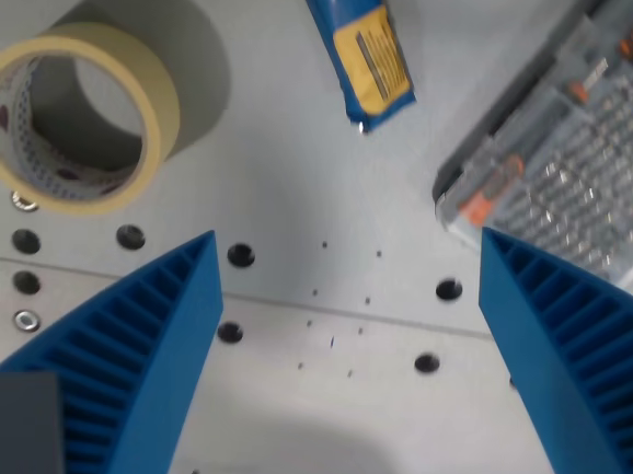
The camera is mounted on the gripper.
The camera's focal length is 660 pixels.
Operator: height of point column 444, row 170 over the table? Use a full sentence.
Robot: Measured up from the table, point column 444, row 170 is at 0.0 centimetres.
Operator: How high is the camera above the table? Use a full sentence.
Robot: The lens's height over the table is 38.8 centimetres.
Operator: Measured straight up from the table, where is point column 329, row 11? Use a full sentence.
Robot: Point column 329, row 11 is 2.9 centimetres above the table.
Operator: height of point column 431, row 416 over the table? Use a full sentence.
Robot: Measured up from the table, point column 431, row 416 is at 0.0 centimetres.
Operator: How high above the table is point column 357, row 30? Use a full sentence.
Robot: Measured up from the table, point column 357, row 30 is at 3.0 centimetres.
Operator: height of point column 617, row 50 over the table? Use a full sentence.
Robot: Point column 617, row 50 is 1.8 centimetres above the table.
